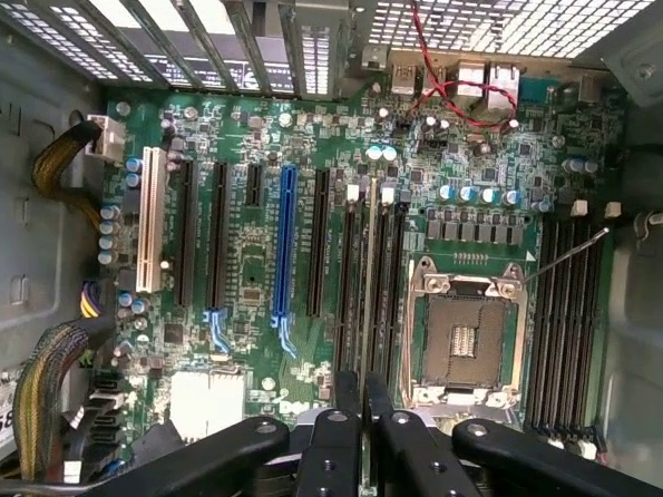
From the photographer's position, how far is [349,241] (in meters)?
0.27

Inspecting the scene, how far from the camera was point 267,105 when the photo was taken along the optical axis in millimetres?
268

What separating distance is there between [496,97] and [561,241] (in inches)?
3.85

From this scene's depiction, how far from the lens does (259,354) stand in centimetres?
27.1

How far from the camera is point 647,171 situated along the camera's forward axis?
253 millimetres

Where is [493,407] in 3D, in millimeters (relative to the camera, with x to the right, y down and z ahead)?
(102, 100, 274)

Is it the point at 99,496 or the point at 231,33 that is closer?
the point at 99,496

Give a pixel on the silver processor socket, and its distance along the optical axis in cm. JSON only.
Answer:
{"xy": [466, 339], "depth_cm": 27.5}

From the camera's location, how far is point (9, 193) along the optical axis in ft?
0.65

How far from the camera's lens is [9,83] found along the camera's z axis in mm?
194

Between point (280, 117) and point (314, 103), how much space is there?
0.076 feet

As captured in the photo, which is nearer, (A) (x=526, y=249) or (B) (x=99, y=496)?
(B) (x=99, y=496)

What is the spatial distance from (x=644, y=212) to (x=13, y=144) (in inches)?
13.15

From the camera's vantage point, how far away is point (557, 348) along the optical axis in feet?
0.91

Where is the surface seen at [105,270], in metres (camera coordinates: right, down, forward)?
(-0.139, 0.013, 0.266)

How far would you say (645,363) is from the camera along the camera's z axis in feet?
0.83

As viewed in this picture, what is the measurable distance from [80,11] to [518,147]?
240 millimetres

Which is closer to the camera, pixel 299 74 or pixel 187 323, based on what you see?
pixel 299 74

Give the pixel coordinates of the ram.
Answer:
[368, 290]
